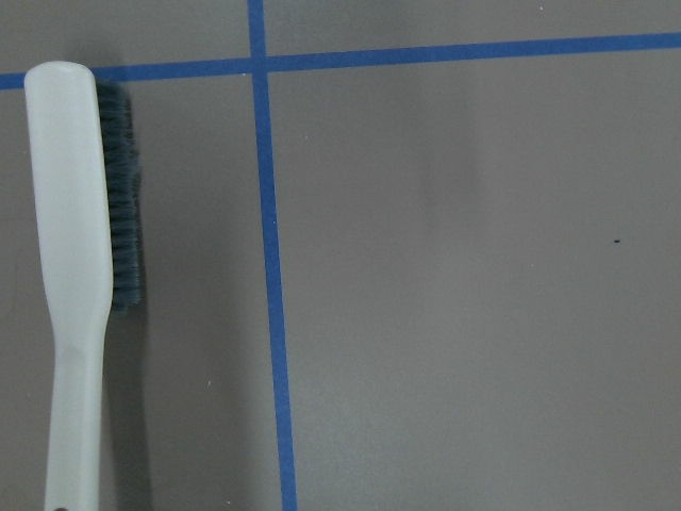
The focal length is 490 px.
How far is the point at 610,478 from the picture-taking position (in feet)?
1.096

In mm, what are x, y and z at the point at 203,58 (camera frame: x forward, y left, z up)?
(316, 89, 126)

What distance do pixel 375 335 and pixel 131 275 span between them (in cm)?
16.2

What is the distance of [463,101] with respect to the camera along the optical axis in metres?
0.321

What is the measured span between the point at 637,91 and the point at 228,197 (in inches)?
10.94

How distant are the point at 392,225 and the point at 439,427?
139mm

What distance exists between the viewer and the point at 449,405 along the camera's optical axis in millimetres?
330

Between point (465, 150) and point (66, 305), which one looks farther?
point (465, 150)

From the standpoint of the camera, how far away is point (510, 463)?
332 millimetres

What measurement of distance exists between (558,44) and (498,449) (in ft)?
0.891

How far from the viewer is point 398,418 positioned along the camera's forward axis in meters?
0.329

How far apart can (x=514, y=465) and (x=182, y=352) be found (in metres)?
0.235

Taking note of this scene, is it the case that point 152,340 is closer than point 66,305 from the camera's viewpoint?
No

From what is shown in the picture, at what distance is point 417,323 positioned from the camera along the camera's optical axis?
0.327m

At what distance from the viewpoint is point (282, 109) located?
31.8 centimetres

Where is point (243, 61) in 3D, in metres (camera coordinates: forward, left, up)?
(0.316, 0.063, 0.124)

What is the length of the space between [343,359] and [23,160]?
0.808 feet

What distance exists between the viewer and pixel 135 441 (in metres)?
0.326

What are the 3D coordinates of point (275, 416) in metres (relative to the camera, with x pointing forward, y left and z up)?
(0.327, 0.044, -0.108)

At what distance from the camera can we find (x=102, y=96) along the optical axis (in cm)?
31.4

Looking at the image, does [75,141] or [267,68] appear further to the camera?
[267,68]
